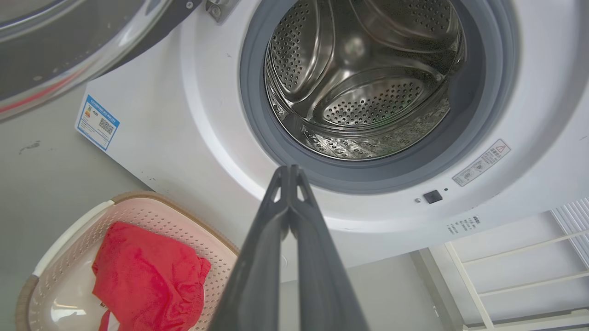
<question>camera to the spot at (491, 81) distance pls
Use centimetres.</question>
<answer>roughly 25.4 cm</answer>
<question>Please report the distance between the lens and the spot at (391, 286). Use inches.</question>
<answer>roughly 43.7 in</answer>
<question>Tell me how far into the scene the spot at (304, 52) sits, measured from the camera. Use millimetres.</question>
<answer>roughly 651 mm</answer>
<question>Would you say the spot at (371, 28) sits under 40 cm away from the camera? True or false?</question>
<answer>false</answer>
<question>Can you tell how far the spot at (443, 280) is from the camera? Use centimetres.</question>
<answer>roughly 165.1 cm</answer>
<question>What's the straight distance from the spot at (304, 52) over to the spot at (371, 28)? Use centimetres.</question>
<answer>roughly 18.8 cm</answer>
